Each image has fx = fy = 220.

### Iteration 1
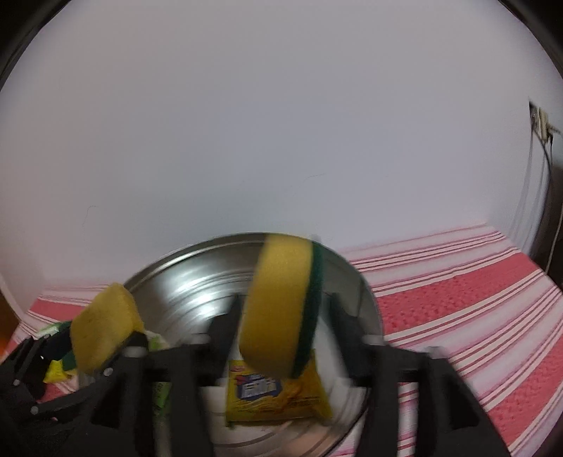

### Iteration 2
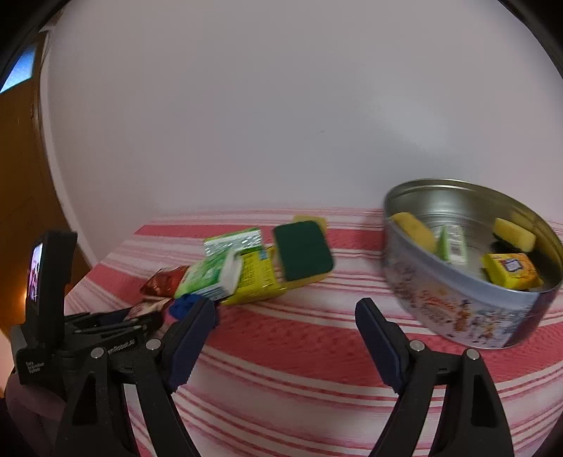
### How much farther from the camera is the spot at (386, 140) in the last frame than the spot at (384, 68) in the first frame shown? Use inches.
6.1 in.

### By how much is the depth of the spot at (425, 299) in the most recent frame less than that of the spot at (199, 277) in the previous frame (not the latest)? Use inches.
5.0 in.

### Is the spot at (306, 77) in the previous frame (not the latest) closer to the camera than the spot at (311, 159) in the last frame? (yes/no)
Yes.

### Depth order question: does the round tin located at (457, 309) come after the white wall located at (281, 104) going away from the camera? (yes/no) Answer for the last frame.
No.

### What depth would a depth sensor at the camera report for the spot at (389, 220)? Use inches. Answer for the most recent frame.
7.5 in.

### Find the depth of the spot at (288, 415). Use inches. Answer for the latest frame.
5.1 in.

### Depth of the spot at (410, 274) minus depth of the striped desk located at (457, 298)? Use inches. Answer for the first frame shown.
2.5 in.

